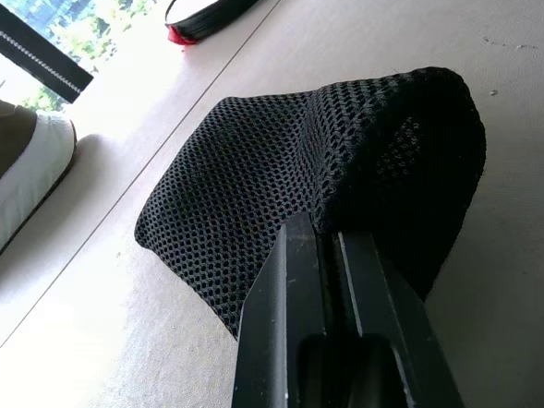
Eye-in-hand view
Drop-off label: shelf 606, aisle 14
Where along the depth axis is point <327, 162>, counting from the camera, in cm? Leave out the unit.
8.4
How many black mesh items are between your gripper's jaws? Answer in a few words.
Just one.
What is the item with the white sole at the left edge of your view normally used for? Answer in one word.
Walking
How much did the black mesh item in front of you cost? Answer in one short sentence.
I can't tell its price from the photo.
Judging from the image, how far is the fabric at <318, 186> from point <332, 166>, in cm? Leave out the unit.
0.6
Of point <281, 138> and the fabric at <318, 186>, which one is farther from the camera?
point <281, 138>
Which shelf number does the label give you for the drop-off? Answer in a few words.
Shelf 606
